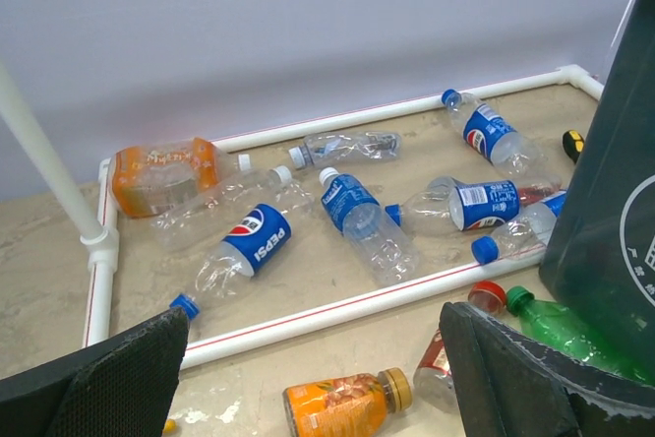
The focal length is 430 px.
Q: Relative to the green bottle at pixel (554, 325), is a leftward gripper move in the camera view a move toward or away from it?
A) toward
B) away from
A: B) away from
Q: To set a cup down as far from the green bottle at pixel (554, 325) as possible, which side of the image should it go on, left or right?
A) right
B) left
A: B) left
